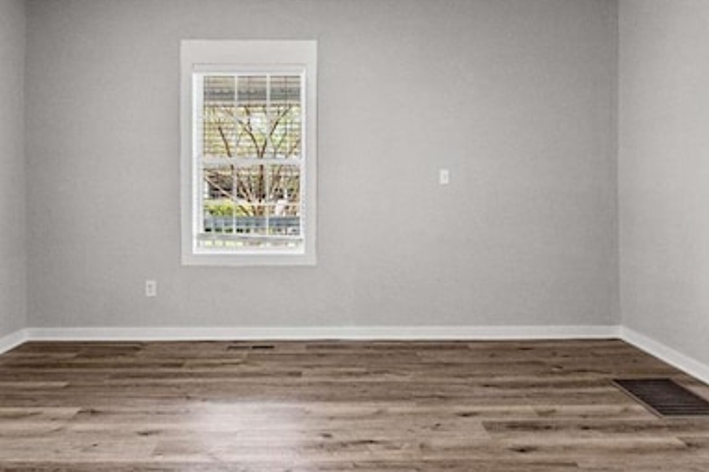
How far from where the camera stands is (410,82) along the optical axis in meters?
5.28

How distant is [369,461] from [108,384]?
1.93 meters

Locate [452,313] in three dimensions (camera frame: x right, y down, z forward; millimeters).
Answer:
(755, 594, 5430)

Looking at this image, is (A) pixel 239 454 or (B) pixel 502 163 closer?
(A) pixel 239 454

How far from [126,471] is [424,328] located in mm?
2939

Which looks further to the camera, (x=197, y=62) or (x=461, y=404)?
(x=197, y=62)

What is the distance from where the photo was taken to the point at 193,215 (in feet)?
17.3

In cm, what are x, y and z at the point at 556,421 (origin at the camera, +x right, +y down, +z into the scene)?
(101, 92, 358)

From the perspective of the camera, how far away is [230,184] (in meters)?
5.34

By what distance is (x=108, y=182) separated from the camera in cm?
522

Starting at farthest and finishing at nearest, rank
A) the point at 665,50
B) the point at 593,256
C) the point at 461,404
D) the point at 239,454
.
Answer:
the point at 593,256 → the point at 665,50 → the point at 461,404 → the point at 239,454

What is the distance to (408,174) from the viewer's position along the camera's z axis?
210 inches

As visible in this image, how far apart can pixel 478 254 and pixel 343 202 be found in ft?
3.68

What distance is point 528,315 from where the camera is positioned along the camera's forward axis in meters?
5.47

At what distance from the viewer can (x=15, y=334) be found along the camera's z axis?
16.8 ft

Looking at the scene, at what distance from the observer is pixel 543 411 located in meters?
3.72

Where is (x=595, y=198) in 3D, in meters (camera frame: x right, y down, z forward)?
(1.87, -0.30, 5.44)

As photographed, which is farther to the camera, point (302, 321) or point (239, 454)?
point (302, 321)

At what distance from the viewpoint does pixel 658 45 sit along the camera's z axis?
474 cm

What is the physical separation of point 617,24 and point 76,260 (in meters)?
4.56

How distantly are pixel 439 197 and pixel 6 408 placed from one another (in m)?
3.27

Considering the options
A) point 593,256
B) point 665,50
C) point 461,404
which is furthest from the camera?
point 593,256

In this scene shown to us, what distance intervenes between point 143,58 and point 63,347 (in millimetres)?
2255
